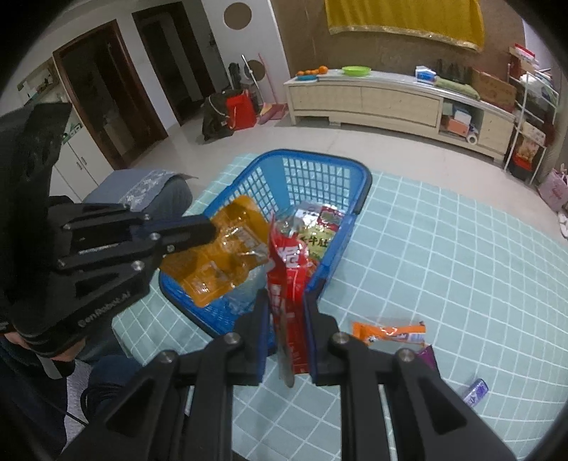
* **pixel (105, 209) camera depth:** 117 mm.
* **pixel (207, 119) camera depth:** 1573 mm.
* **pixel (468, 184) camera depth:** 884 mm.
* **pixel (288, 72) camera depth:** 1478 mm.
